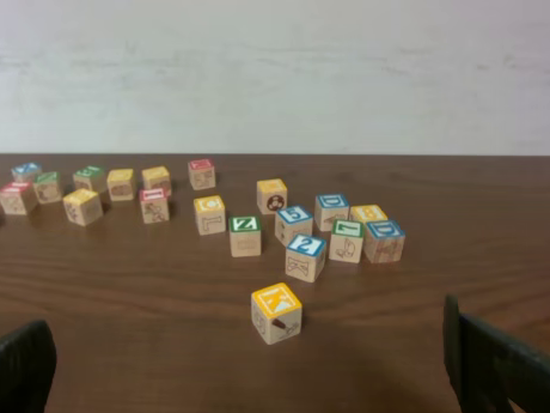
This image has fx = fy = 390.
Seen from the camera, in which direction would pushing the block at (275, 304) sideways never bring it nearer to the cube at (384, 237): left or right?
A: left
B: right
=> A: left
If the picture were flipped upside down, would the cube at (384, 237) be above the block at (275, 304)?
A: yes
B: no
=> B: no
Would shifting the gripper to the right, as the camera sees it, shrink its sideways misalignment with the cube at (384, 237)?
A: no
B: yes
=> B: yes
